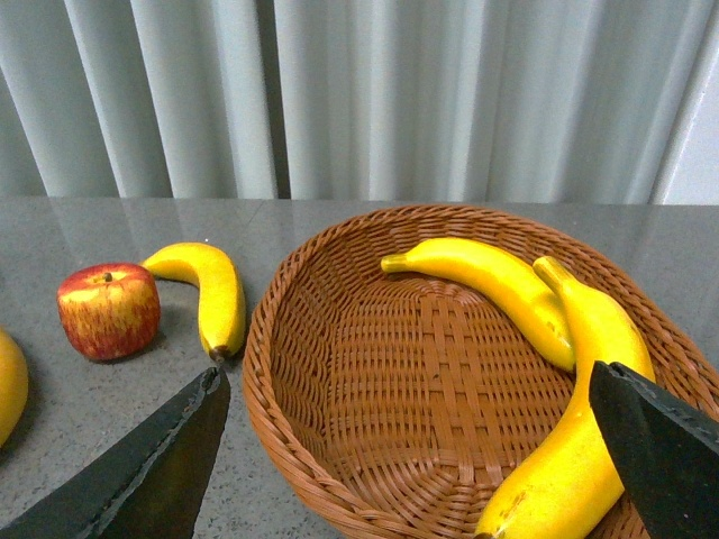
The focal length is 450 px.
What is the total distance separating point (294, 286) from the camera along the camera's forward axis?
0.331 metres

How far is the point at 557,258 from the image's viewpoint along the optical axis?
37.3 centimetres

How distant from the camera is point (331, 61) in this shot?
0.577m

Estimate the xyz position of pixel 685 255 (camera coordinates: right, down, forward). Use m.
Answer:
(0.357, -0.021, 0.486)

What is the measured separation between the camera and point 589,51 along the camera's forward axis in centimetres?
53.5

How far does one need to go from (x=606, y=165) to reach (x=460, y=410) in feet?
1.648

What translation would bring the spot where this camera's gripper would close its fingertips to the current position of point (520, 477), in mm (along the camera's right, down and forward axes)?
(64, 69, 99)

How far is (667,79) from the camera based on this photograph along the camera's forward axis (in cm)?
55.2

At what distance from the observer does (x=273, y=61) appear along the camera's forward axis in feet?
1.861

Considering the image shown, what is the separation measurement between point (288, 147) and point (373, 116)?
0.125m

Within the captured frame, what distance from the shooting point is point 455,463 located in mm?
250

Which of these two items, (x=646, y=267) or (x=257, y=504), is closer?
(x=257, y=504)

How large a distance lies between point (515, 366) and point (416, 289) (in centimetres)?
11.8

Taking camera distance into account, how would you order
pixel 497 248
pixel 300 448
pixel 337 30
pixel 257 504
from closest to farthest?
pixel 300 448, pixel 257 504, pixel 497 248, pixel 337 30

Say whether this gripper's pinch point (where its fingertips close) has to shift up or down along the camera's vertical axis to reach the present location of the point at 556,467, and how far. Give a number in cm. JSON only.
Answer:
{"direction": "down", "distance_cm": 6.4}

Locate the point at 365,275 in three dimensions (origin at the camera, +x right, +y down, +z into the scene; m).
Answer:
(0.005, 0.001, 0.412)

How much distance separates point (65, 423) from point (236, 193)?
459mm

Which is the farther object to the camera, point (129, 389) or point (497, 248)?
point (497, 248)

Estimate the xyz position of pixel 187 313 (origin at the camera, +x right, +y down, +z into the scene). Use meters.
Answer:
(-0.154, 0.035, 0.397)

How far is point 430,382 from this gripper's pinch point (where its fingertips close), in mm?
215

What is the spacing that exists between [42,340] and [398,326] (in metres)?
0.294

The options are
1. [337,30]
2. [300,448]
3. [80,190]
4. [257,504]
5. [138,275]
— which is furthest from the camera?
[80,190]

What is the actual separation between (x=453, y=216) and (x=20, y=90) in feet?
1.928

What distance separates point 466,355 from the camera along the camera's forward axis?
0.329 meters

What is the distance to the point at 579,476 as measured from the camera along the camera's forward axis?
193 mm

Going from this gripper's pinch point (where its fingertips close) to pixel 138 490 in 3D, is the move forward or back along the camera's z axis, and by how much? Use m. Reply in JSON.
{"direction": "back", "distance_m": 0.034}

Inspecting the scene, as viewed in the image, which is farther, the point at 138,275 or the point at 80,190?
the point at 80,190
